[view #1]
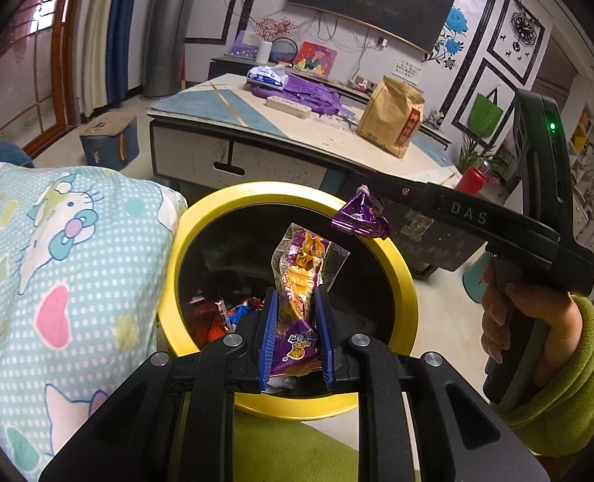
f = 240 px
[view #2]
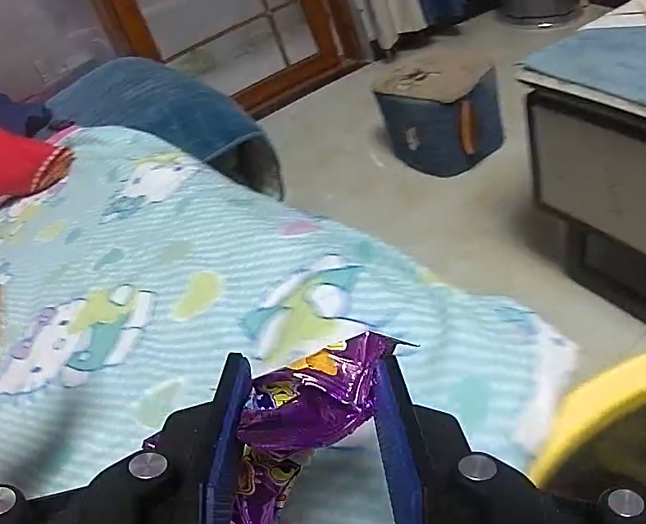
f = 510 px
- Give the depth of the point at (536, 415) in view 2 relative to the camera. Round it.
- Depth: 0.18 m.
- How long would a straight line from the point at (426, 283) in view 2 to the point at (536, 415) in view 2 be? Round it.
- Somewhere around 0.08 m.
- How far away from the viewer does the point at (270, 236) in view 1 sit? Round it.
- 0.34 m or so.
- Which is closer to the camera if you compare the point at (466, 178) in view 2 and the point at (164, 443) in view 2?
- Should be the point at (164, 443) in view 2.
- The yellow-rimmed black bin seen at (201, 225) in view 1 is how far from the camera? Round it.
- I'd say 0.24 m.
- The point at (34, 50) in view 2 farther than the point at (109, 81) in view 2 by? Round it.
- Close to 0.28 m.
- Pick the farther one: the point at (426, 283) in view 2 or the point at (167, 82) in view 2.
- The point at (167, 82) in view 2 is the farther one.
